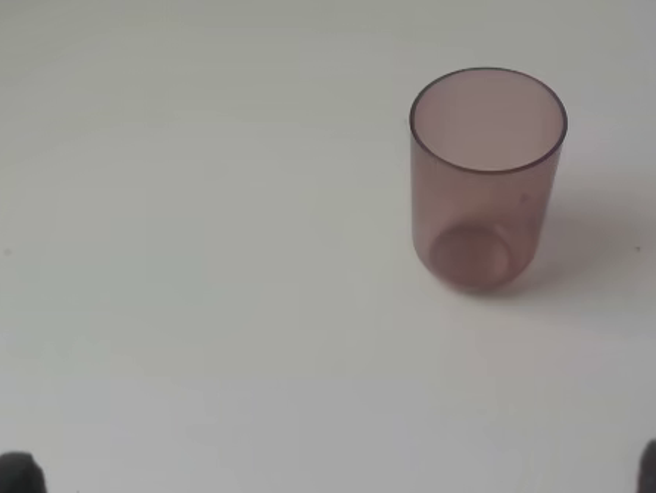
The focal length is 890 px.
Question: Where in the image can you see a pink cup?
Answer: x=486, y=178

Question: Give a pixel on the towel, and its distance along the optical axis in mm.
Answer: I don't see the towel anywhere in the frame.

